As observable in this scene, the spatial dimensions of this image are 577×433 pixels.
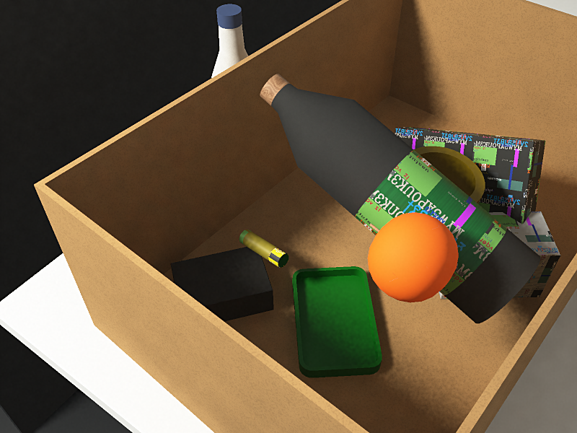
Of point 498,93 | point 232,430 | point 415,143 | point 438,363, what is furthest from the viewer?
point 498,93

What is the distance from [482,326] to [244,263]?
0.919 feet

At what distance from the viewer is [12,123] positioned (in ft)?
3.211

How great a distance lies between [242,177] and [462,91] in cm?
36.9

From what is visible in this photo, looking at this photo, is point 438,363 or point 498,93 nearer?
point 438,363

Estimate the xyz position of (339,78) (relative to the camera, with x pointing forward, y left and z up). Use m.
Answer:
(0.831, -0.071, 0.194)

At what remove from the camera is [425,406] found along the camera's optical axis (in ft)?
1.984

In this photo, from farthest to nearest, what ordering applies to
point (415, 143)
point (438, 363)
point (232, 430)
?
1. point (415, 143)
2. point (438, 363)
3. point (232, 430)

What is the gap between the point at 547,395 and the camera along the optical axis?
0.615 metres

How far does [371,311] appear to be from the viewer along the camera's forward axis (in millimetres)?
668

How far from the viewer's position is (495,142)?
2.237 feet

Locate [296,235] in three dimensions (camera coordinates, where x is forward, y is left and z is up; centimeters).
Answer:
(76.8, -1.1, -2.5)

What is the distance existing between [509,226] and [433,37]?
0.337 m

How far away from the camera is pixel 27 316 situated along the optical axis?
0.687 m

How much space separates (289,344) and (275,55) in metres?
0.331

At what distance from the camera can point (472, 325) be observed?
0.672 meters

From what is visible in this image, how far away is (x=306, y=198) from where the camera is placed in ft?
2.676

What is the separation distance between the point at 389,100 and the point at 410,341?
45.8 centimetres

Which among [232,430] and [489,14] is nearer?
[232,430]

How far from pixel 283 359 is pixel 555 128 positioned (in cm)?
49.7

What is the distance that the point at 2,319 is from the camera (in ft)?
2.250

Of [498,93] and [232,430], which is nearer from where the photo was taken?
[232,430]

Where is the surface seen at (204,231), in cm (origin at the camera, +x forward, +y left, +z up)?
(75.0, 10.6, -1.9)
